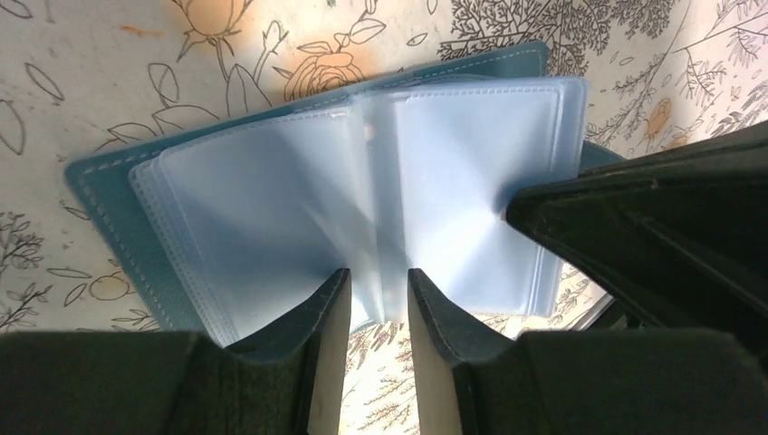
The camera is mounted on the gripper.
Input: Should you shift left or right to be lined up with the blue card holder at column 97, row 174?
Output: left
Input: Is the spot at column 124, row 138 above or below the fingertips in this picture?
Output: above
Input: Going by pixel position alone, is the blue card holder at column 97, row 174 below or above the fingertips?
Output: above
